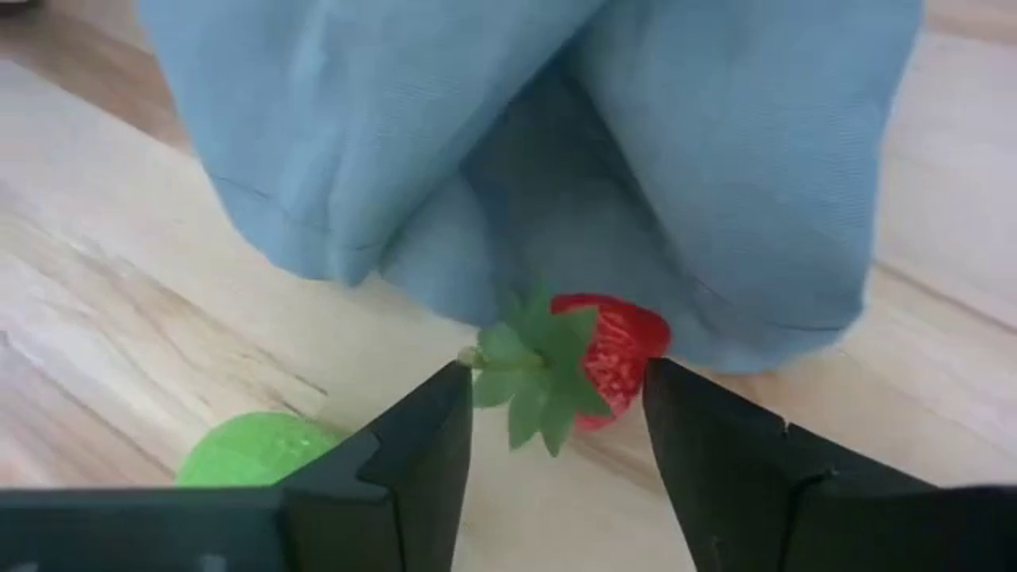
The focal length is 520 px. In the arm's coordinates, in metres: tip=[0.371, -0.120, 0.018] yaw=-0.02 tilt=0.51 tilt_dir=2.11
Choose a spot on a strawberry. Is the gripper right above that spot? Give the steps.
Strawberry: pixel (603, 361)
Going straight down, the gripper lands at: (565, 374)
Error right in the image ≈ 0.008 m
Error up in the image ≈ 0.003 m
Image right, in the arm's axes = (cos(yaw), sin(yaw)) = (cos(-0.02), sin(-0.02)) = (1.000, -0.020)
Image up, in the arm's axes = (-sin(yaw), cos(yaw)) = (0.020, 1.000)
Move = error right × image right + error up × image up = 0.008 × (1.000, -0.020) + 0.003 × (0.020, 1.000) = (0.008, 0.003) m
New position = tip + move = (0.371, -0.120) + (0.008, 0.003) = (0.379, -0.117) m
Length of the move = √(0.008² + 0.003²) = 0.009 m
Lined up (within 0.02 m)? 0.009 < 0.02, so yes
